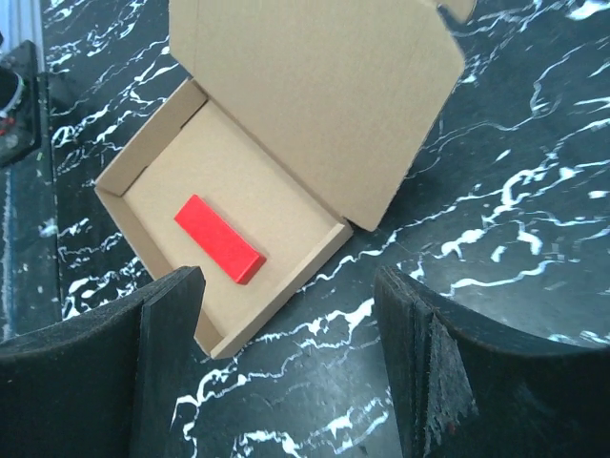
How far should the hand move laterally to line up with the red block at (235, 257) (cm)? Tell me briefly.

Best guess: 4.4 centimeters left.

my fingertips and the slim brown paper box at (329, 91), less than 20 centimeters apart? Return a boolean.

true

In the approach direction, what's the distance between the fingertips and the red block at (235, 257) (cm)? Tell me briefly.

8.9 centimeters more.

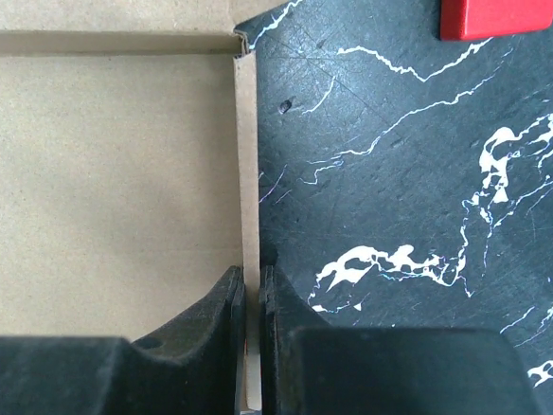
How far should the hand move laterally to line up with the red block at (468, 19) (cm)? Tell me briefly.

Best guess: 6.5 centimeters right.

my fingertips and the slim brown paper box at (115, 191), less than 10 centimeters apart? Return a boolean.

true

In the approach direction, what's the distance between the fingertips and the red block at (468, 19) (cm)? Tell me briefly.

3.2 centimeters more.

